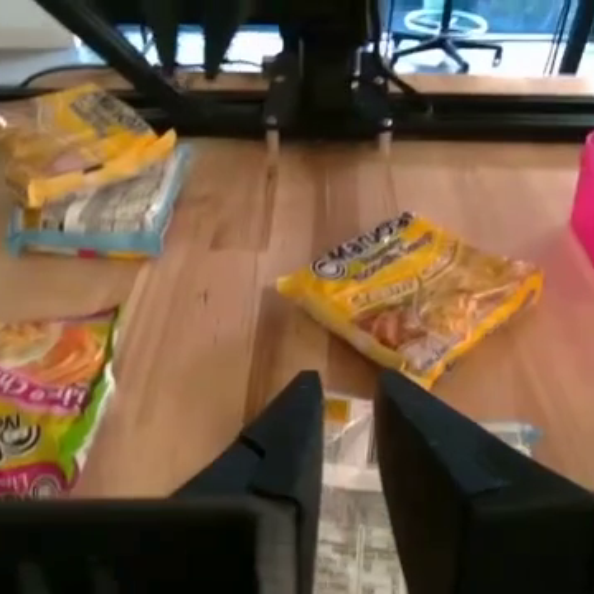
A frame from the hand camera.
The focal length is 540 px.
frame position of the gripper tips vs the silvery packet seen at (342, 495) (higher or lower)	Higher.
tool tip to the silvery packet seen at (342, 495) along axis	8.1 cm.
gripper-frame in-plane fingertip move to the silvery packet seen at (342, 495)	Right: 0.6 cm, down: 9.8 cm.
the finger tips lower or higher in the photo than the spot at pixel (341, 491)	Higher.
